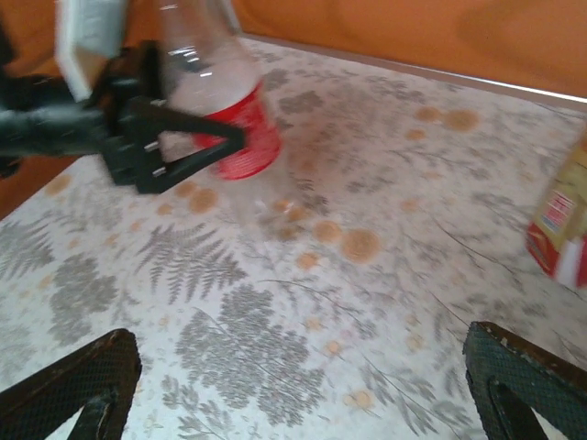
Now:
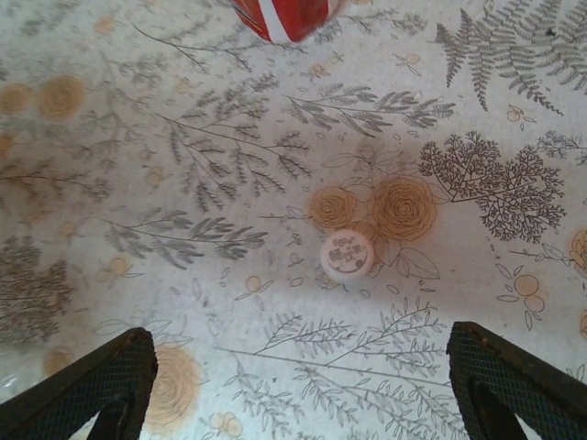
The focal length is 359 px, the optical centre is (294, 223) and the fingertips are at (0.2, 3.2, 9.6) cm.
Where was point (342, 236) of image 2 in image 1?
out of view
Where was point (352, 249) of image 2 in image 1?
out of view
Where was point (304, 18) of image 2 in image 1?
out of view
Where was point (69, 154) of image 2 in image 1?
[352, 290]
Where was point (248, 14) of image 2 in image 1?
[541, 252]
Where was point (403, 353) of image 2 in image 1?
out of view
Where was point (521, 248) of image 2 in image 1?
out of view
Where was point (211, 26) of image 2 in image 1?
[496, 240]
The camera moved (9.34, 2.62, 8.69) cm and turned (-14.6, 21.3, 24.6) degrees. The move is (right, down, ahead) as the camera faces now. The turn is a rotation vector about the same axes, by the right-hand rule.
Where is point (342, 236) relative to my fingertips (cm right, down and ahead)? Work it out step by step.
Same point in image 1: out of view, so can't triangulate
Estimated depth ≈ 19.9 cm
Right of the camera = (x - centre x) · depth / focal length = (342 - 294) · 19.9 / 359 = 2.7 cm
Down from the camera = (y - centre y) · depth / focal length = (236 - 223) · 19.9 / 359 = 0.7 cm
From the fingertips = (right, down, depth) - fingertips = (2.7, 0.7, 19.9) - (0.2, 3.2, 9.6) = (2.5, -2.5, 10.3) cm
Between the fingers? no
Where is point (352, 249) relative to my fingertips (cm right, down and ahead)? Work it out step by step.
Same point in image 1: out of view, so can't triangulate
Estimated depth ≈ 19.5 cm
Right of the camera = (x - centre x) · depth / focal length = (352 - 294) · 19.5 / 359 = 3.2 cm
Down from the camera = (y - centre y) · depth / focal length = (249 - 223) · 19.5 / 359 = 1.4 cm
From the fingertips = (right, down, depth) - fingertips = (3.2, 1.4, 19.5) - (0.2, 3.2, 9.6) = (3.0, -1.8, 9.9) cm
Between the fingers? no
